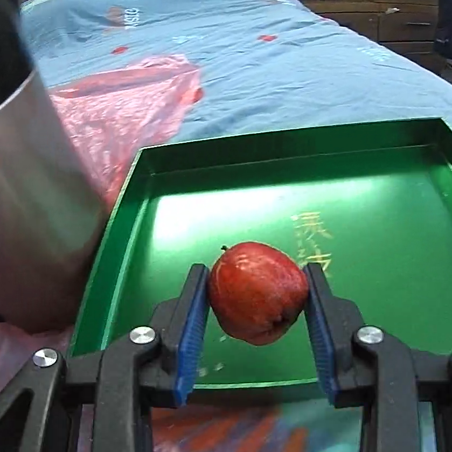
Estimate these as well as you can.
Prompt: Is the breadth of the red apple at <257, 287> smaller than 2 cm?
Response: No.

Prompt: How far are the green tray at <412, 234> and the red apple at <257, 287> from each other, in cm? Number only.
Response: 17.5

Prompt: What depth would a depth sensor at the camera report for the red apple at <257, 287>, in cm? Number only.
Response: 9.8

Prompt: Guess how far the green tray at <412, 234> is from the lens. Give it in cm. Number only.
Response: 22.7

